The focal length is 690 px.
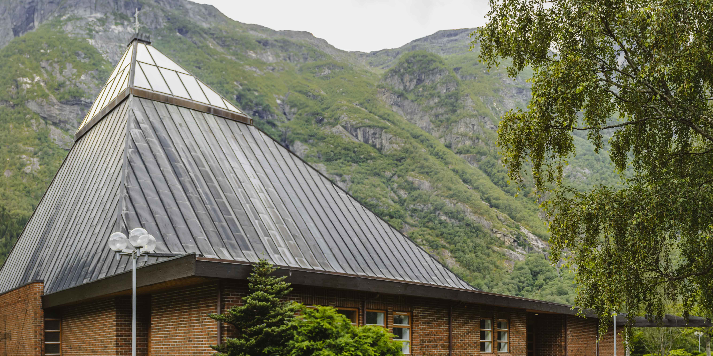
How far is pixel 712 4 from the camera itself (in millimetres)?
11617

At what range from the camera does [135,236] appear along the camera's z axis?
14320 mm

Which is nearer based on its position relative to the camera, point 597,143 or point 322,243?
point 597,143

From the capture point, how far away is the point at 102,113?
1182 inches

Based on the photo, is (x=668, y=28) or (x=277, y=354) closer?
(x=668, y=28)

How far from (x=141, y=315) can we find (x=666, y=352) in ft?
134

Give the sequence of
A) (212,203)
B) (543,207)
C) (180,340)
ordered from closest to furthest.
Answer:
(543,207), (180,340), (212,203)

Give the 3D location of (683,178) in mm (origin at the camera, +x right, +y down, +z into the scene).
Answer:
(6093, 29, 13281)

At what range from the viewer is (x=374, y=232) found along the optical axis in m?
27.0

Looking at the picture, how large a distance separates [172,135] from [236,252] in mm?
7370

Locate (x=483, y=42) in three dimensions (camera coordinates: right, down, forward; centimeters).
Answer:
(280, -298, 1558)

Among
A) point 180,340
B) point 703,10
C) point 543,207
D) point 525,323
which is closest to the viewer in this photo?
point 703,10

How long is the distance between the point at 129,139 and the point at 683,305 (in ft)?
57.1

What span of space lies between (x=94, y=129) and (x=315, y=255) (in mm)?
13995

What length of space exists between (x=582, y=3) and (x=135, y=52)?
2323 cm

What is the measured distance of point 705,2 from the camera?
11637 millimetres

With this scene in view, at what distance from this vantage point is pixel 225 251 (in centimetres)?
1980

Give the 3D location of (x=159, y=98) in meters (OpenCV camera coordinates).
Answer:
(-8.06, -3.25, 28.09)

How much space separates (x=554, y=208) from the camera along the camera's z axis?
14417 millimetres

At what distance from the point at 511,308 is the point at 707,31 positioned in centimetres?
1876

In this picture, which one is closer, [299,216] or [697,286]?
[697,286]

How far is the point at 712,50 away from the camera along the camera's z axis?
11.9 meters

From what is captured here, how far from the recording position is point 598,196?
13.7 metres
